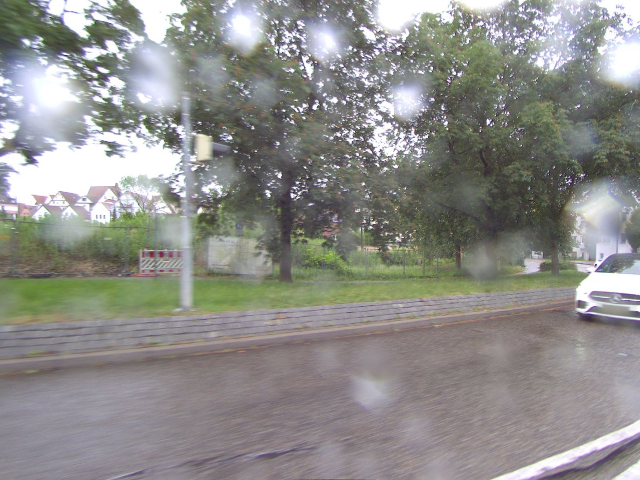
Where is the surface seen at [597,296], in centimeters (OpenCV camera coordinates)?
(626, 123, 863)

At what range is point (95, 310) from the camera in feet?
19.6

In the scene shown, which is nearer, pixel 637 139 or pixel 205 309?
pixel 205 309

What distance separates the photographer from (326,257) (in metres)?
25.1

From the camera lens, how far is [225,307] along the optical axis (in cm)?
647

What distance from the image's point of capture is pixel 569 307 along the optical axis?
1019 cm

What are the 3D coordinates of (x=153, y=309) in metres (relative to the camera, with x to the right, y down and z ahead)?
(-2.56, 1.02, 6.15)

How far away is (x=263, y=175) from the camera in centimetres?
1075

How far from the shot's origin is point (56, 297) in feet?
21.6

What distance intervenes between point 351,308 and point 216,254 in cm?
1306

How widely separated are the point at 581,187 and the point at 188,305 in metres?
25.0

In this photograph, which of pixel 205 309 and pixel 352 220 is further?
pixel 352 220

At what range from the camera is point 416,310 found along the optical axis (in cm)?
778

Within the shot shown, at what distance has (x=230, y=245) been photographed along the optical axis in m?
19.5

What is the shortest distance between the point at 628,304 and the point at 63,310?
10560 mm

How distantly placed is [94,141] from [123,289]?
319cm

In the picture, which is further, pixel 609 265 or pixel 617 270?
pixel 609 265

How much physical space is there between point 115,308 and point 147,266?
36.7ft

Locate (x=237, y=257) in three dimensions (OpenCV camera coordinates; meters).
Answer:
(-4.09, 0.85, 19.73)

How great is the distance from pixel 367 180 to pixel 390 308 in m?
4.71

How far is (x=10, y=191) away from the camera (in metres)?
6.77

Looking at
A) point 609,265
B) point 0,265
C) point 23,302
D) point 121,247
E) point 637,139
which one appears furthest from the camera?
point 121,247

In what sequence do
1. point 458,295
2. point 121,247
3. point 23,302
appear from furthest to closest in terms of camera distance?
point 121,247, point 458,295, point 23,302
